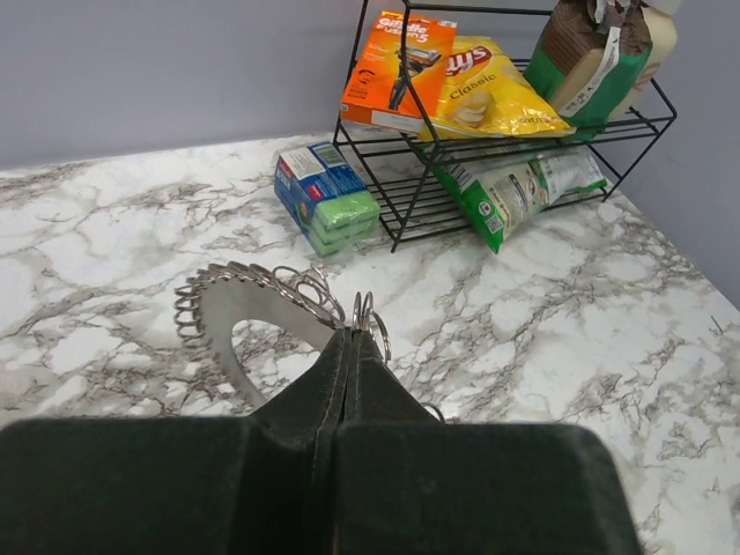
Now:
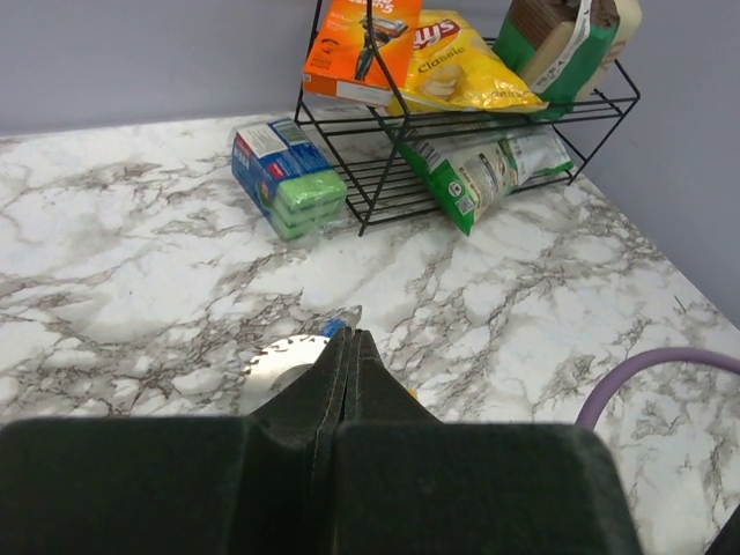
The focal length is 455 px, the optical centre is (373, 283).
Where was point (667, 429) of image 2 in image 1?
[695, 452]
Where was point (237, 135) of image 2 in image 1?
[280, 158]
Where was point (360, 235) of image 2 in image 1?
[392, 251]
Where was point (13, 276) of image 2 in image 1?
[83, 287]
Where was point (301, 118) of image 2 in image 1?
[339, 139]
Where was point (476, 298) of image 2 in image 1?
[504, 315]
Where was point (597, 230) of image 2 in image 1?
[631, 248]
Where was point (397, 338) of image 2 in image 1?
[424, 351]
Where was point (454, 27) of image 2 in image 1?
[487, 53]
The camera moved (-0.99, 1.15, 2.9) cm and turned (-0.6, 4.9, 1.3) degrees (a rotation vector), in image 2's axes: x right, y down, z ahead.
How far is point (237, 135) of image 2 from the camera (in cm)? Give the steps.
Same point in image 1: (280, 158)
Lens distortion: small
With the camera's turn undone = (280, 158) rotated by (0.6, -4.9, -1.3) degrees = (235, 153)
Parallax in y = 153 - 135 = 18 px
Pixels from centre = 153 - 283 = -130 px
Depth = (focal length * move down - pixels from centre * move ahead) / parallax = (455 * 1.15 - (-130) * 2.9) / 18 = (523.25 - (-377)) / 18 = 900.25 / 18 = 50.0 cm
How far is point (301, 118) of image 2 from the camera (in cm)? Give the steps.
Same point in image 1: (339, 139)
Lens distortion: small
With the camera's turn undone = (339, 139) rotated by (0.6, -4.9, -1.3) degrees = (296, 133)
Parallax in y = 133 - 118 = 15 px
Pixels from centre = 133 - 283 = -150 px
Depth = (focal length * move down - pixels from centre * move ahead) / parallax = (455 * 1.15 - (-150) * 2.9) / 15 = (523.25 - (-435)) / 15 = 958.25 / 15 = 63.9 cm
